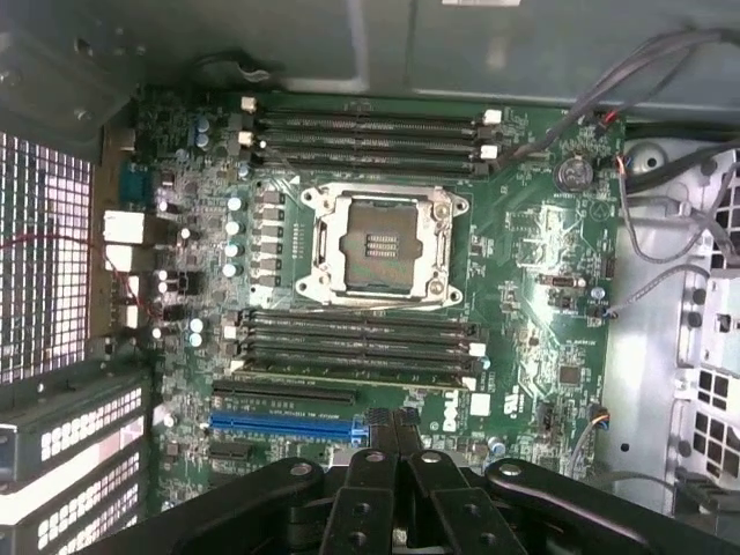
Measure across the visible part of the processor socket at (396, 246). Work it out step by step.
Actual span ≈ 8.3 cm
Edges: (313, 243), (448, 249)
Span in the image = sqrt((448 - 313)^2 + (249 - 243)^2) = 135 px
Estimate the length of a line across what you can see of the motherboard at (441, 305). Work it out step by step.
Actual span ≈ 28.2 cm
Edges: (149, 297), (605, 310)
Span in the image = sqrt((605 - 149)^2 + (310 - 297)^2) = 456 px
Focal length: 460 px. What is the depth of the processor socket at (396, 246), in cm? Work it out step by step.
Distance from the camera = focal length * actual span / span in the image = 460 * 8.3 / 135 = 28.3 cm
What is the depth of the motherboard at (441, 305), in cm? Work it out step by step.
Distance from the camera = focal length * actual span / span in the image = 460 * 28.2 / 456 = 28.4 cm
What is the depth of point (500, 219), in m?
0.280
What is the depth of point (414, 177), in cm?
28.1
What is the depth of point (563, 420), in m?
0.282
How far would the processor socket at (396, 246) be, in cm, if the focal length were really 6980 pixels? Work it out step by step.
Distance from the camera = focal length * actual span / span in the image = 6980 * 8.3 / 135 = 429.1 cm
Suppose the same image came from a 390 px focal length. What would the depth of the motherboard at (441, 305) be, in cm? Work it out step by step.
Distance from the camera = focal length * actual span / span in the image = 390 * 28.2 / 456 = 24.1 cm
